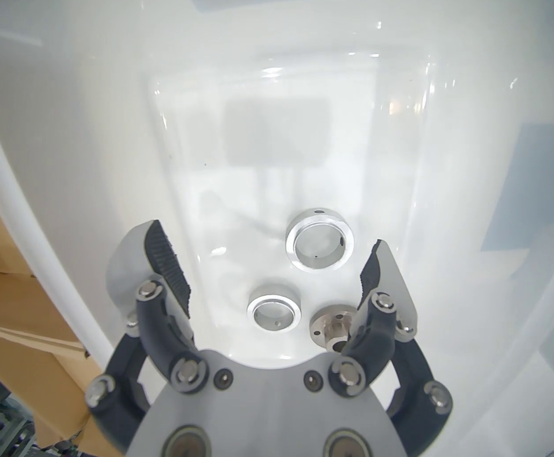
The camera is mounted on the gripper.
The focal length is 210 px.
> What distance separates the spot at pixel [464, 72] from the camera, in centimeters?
Roughly 11.9cm.
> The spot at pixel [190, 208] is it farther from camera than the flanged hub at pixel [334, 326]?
No.
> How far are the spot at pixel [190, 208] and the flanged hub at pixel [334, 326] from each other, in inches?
Roughly 6.4in.
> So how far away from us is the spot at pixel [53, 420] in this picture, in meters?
Roughly 0.273m.
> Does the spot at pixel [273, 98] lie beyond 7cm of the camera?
Yes.
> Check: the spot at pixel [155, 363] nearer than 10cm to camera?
Yes.
